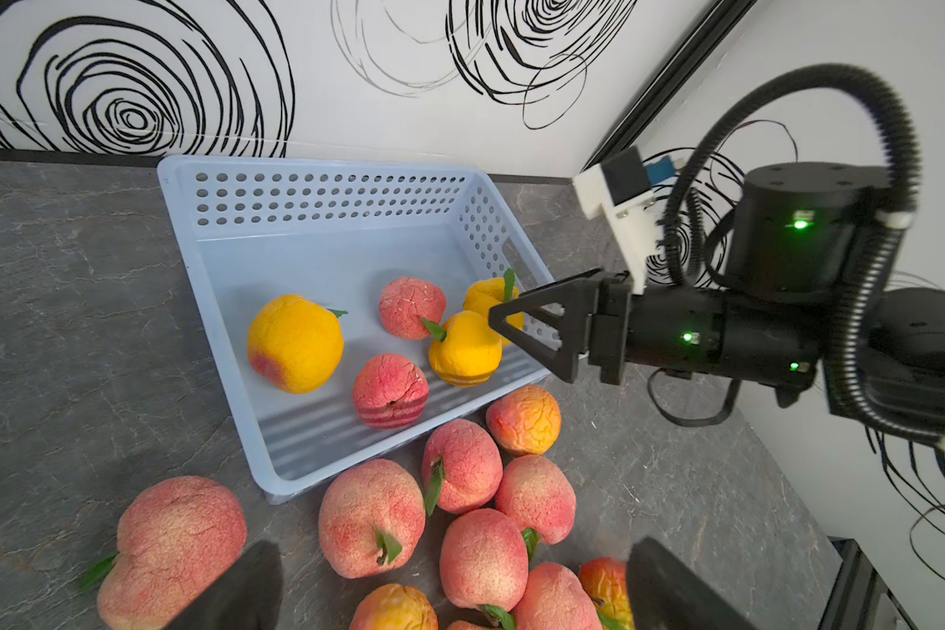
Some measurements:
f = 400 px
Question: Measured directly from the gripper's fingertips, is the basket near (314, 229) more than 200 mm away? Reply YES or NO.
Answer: YES

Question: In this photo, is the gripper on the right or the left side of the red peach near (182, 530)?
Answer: Right

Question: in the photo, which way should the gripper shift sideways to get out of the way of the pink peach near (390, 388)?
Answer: Right

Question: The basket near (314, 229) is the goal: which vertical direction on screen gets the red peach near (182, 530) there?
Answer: Up

